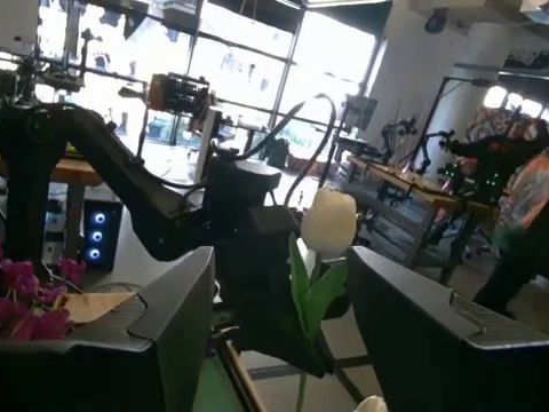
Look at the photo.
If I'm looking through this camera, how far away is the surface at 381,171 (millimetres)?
3604 millimetres
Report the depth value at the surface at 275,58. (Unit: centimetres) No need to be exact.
464 centimetres
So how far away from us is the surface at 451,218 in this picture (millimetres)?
3380 millimetres
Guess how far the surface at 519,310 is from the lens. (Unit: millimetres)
3468 millimetres
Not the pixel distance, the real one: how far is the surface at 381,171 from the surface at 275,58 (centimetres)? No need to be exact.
209 centimetres
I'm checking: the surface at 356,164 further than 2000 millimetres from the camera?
yes
